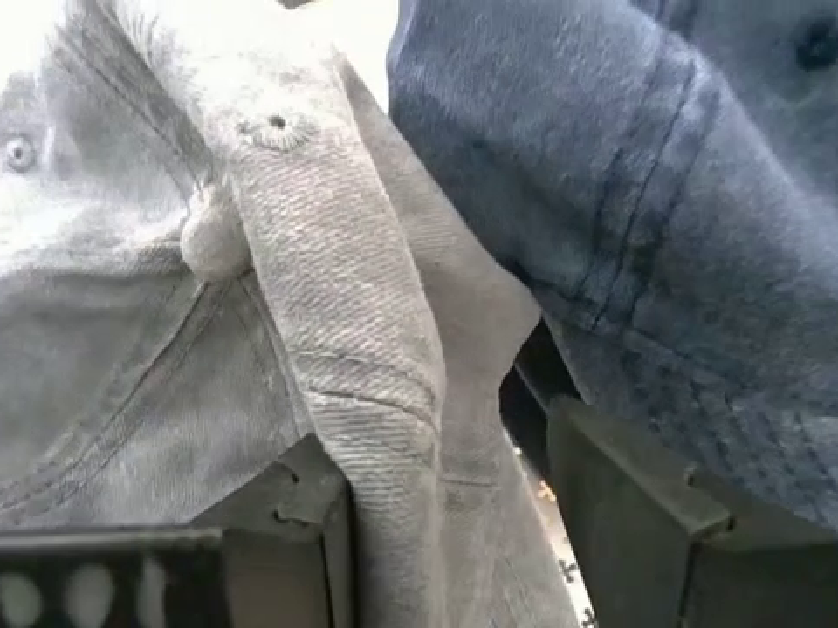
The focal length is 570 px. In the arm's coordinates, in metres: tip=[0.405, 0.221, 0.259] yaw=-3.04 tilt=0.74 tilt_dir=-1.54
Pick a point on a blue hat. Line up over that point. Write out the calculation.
Blue hat: pixel (732, 210)
Where the gripper would land: (467, 428)
Error right in the picture ≈ 0.043 m
Error up in the picture ≈ 0.032 m
Picture right, in the arm's axes = (cos(yaw), sin(yaw)) = (cos(-3.04), sin(-3.04)) = (-0.995, -0.101)
Picture up, in the arm's axes = (-sin(yaw), cos(yaw)) = (0.101, -0.995)
Move = error right × picture right + error up × picture up = 0.043 × (-0.995, -0.101) + 0.032 × (0.101, -0.995) = (-0.040, -0.036) m
Target = tip + move = (0.405, 0.221) + (-0.040, -0.036) = (0.365, 0.185) m
Length of the move = √((-0.040)² + (-0.036)²) = 0.054 m
Lined up to begin with (within 0.02 m)? 0.054 ≥ 0.02, so no
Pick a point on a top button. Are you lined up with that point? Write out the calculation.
Top button: pixel (212, 236)
Where the gripper would land: (467, 428)
Error right in the picture ≈ -0.055 m
Error up in the picture ≈ 0.039 m
Picture right, in the arm's axes = (cos(yaw), sin(yaw)) = (cos(-3.04), sin(-3.04)) = (-0.995, -0.101)
Picture up, in the arm's axes = (-sin(yaw), cos(yaw)) = (0.101, -0.995)
Move = error right × picture right + error up × picture up = -0.055 × (-0.995, -0.101) + 0.039 × (0.101, -0.995) = (0.059, -0.033) m
Target = tip + move = (0.405, 0.221) + (0.059, -0.033) = (0.464, 0.188) m
Length of the move = √(0.059² + (-0.033)²) = 0.068 m
Lined up (within 0.02 m)? 0.068 ≥ 0.02, so no
